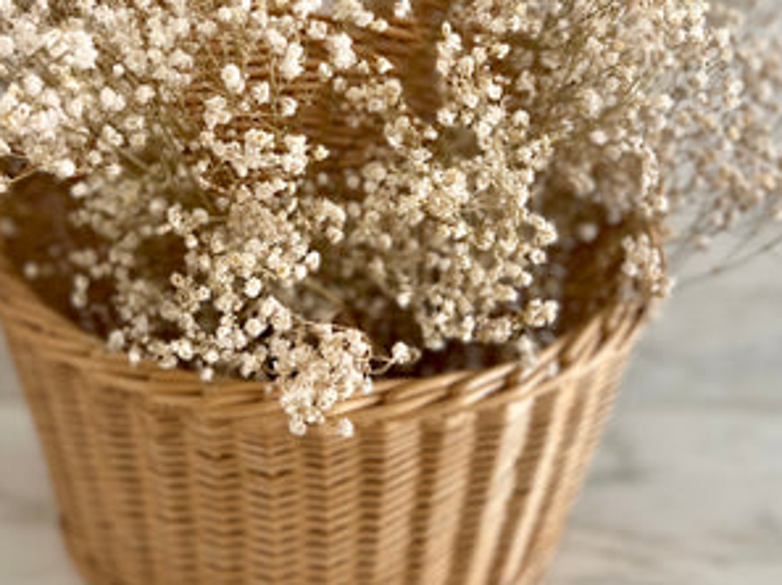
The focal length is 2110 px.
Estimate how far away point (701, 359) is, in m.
1.069
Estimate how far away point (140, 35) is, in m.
0.748
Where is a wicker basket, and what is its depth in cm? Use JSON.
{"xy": [314, 499], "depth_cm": 82.1}
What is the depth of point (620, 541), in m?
0.982
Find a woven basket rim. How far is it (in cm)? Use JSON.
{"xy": [256, 393], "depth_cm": 79.1}
